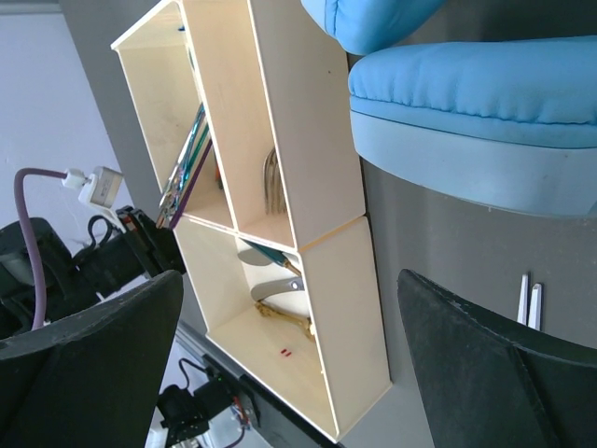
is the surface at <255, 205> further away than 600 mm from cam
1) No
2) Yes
1

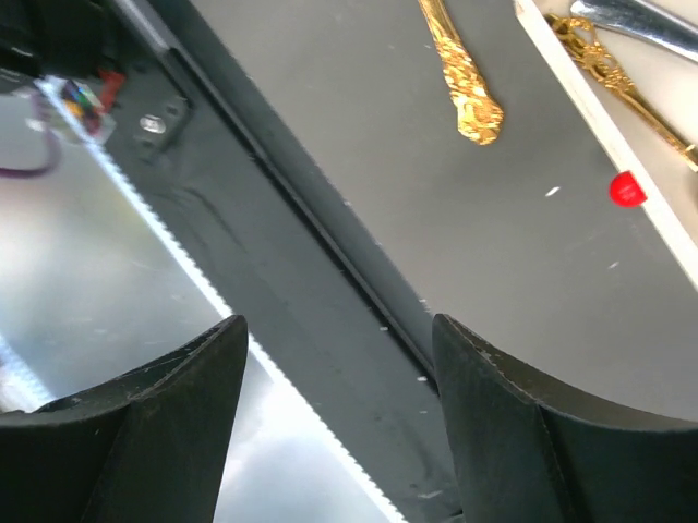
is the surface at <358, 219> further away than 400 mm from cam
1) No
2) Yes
1

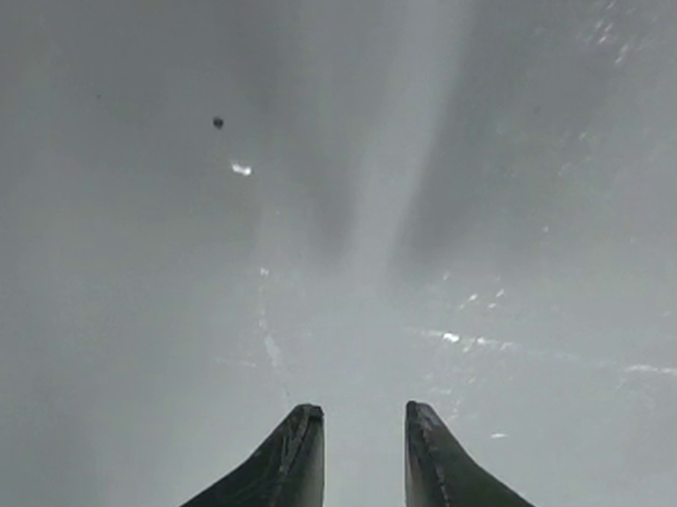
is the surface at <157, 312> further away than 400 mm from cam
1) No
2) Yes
1

